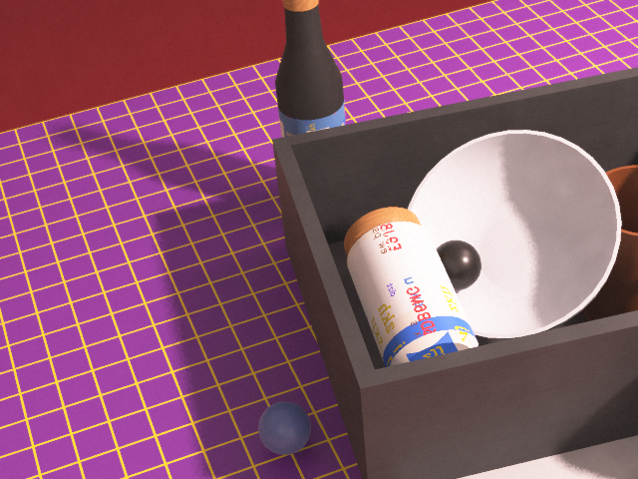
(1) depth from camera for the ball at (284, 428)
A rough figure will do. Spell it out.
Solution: Thirty-three inches
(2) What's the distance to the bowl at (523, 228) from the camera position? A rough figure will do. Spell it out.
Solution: Thirty-six inches
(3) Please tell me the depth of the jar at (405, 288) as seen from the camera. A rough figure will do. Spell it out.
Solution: Thirty-one inches
